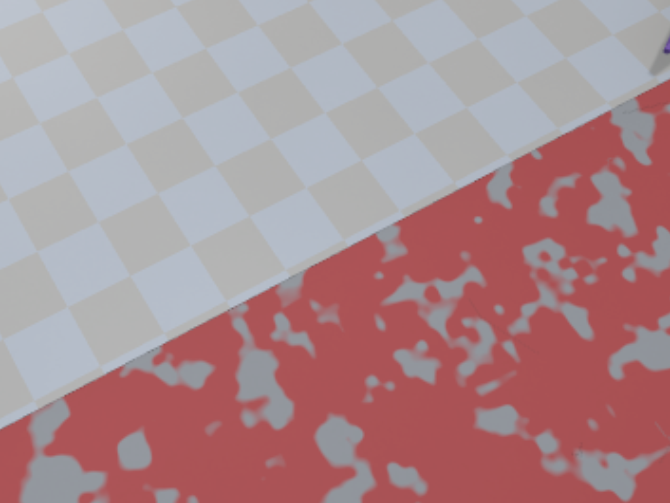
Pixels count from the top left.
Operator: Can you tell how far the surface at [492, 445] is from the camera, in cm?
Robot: Roughly 14.7 cm.
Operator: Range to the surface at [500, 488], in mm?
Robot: Roughly 144 mm.
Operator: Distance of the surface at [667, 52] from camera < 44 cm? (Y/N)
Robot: Y
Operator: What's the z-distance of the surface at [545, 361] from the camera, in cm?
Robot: Its depth is about 15.4 cm.
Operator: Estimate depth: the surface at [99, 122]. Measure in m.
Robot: The depth is 0.160 m.
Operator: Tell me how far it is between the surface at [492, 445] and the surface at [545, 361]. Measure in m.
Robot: About 0.017 m, straight-line.
